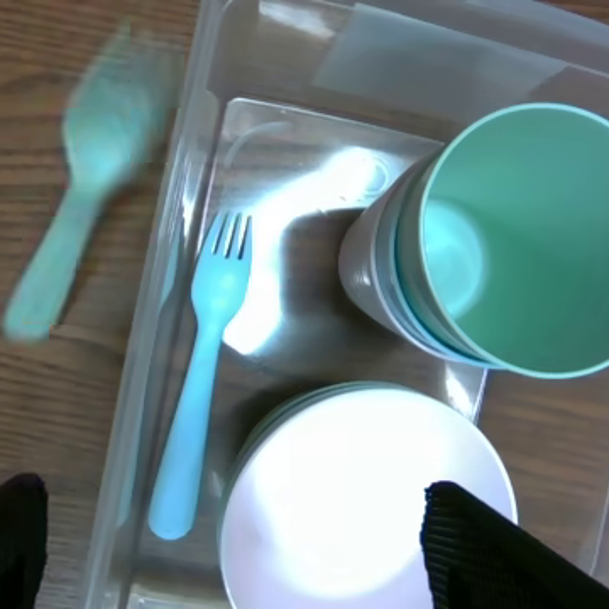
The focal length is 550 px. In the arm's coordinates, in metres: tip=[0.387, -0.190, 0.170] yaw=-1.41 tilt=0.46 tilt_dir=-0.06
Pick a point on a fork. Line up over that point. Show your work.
Fork: pixel (202, 400)
Where the gripper would land: (200, 376)
Error right in the image ≈ 0.001 m
Error up in the image ≈ -0.010 m
Image right, in the arm's axes = (cos(yaw), sin(yaw)) = (cos(-1.41), sin(-1.41)) = (0.160, -0.987)
Image up, in the arm's axes = (-sin(yaw), cos(yaw)) = (0.987, 0.160)
Move = error right · image right + error up · image up = 0.001 · (0.160, -0.987) + (-0.010) · (0.987, 0.160) = (-0.010, -0.003) m
New position = tip + move = (0.387, -0.190) + (-0.010, -0.003) = (0.377, -0.193) m
Length of the move = √((-0.010)² + (-0.003)²) = 0.010 m
Lined up already (within 0.02 m)? 0.010 < 0.02, so yes
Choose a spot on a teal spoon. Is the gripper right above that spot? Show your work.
Teal spoon: pixel (78, 185)
Where the gripper would land: (200, 376)
Error right in the image ≈ -0.058 m
Error up in the image ≈ 0.090 m
Image right, in the arm's axes = (cos(yaw), sin(yaw)) = (cos(-1.41), sin(-1.41)) = (0.160, -0.987)
Image up, in the arm's axes = (-sin(yaw), cos(yaw)) = (0.987, 0.160)
Move = error right · image right + error up · image up = -0.058 · (0.160, -0.987) + 0.090 · (0.987, 0.160) = (0.080, 0.072) m
New position = tip + move = (0.387, -0.190) + (0.080, 0.072) = (0.467, -0.118) m
Length of the move = √(0.080² + 0.072²) = 0.108 m
Lined up (within 0.02 m)? 0.108 ≥ 0.02, so no
